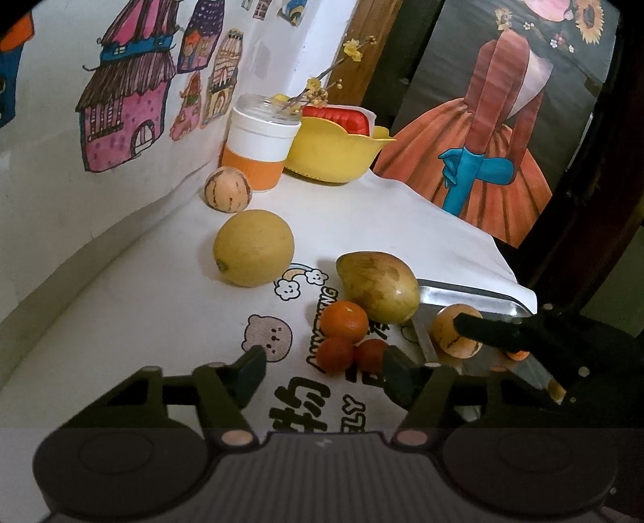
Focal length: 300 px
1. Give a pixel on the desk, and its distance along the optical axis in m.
(141,306), 0.167 metres
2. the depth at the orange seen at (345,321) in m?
0.193 metres.
